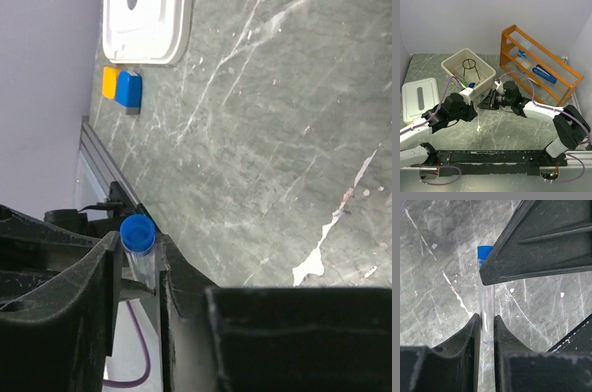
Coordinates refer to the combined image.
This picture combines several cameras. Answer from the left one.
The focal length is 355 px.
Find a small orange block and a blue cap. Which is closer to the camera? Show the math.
Small orange block: pixel (110, 82), depth ≈ 50.4 cm
Blue cap: pixel (137, 232), depth ≈ 13.6 cm
Depths: 13.6 < 50.4
Closer to the camera: blue cap
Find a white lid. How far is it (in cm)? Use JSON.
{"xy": [143, 32], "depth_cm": 41.4}
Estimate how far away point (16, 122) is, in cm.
63.3
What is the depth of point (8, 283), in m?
0.161
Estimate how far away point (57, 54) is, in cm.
59.6
